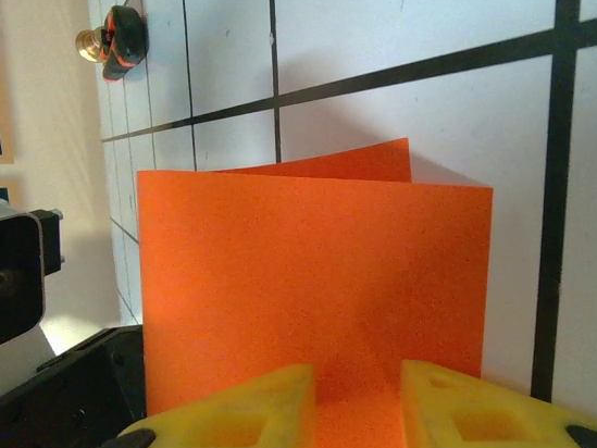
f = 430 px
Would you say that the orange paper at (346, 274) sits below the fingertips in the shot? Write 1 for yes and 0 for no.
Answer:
0
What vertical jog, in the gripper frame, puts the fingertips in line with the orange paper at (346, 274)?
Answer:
up by 0.021 metres
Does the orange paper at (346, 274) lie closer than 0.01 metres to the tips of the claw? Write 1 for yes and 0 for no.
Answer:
0
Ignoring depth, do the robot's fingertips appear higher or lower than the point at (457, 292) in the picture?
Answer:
lower
